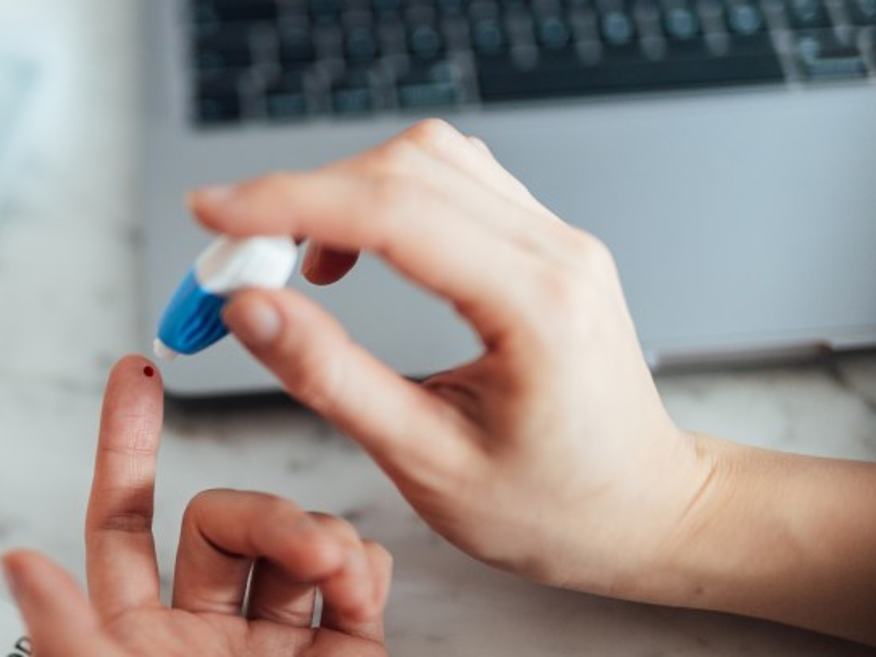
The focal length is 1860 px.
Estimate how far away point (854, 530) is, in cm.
47.1
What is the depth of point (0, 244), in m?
0.579
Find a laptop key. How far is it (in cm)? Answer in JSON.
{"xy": [621, 75], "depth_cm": 57.1}
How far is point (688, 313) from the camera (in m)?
0.530
